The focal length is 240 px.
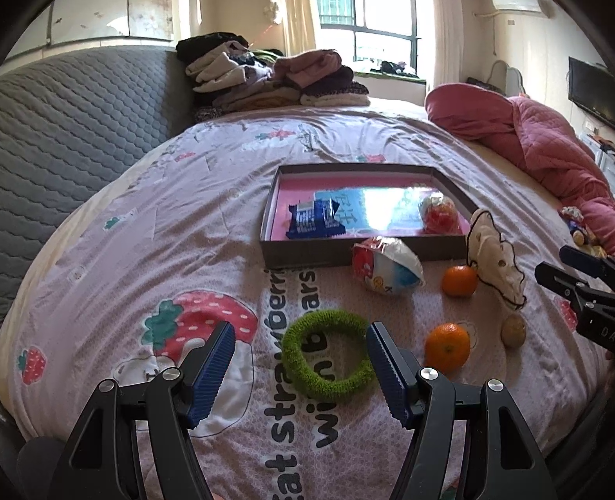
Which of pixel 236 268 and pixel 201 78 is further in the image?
pixel 201 78

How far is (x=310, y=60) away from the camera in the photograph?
0.993 m

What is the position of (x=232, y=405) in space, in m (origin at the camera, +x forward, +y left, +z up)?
(0.148, 0.056, -0.116)

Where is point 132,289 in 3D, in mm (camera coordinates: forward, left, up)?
(226, 204, -43)

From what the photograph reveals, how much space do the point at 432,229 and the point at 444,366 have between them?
0.541 ft

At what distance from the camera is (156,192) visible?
426 millimetres

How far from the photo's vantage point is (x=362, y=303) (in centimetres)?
21.5

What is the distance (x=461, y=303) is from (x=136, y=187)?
0.642 meters

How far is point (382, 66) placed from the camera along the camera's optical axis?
229.7 centimetres

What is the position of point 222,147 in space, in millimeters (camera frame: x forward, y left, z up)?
(595, 232, 284)

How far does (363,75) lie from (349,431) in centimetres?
311.4

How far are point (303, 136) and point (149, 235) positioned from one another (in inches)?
19.15

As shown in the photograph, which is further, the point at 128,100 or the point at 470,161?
the point at 128,100

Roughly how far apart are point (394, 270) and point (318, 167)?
0.947 ft

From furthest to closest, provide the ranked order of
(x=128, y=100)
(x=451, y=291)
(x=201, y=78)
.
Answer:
(x=201, y=78) > (x=128, y=100) > (x=451, y=291)

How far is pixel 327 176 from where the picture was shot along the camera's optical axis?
1.393 ft

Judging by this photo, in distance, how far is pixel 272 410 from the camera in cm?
14.7

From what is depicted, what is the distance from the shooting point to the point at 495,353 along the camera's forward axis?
160 mm

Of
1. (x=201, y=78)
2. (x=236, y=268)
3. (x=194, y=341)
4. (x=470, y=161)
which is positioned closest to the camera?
(x=194, y=341)

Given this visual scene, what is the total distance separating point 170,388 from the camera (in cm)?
6.0

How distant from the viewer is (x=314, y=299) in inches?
8.77

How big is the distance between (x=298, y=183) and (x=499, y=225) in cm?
35.5

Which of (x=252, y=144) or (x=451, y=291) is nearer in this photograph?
(x=451, y=291)
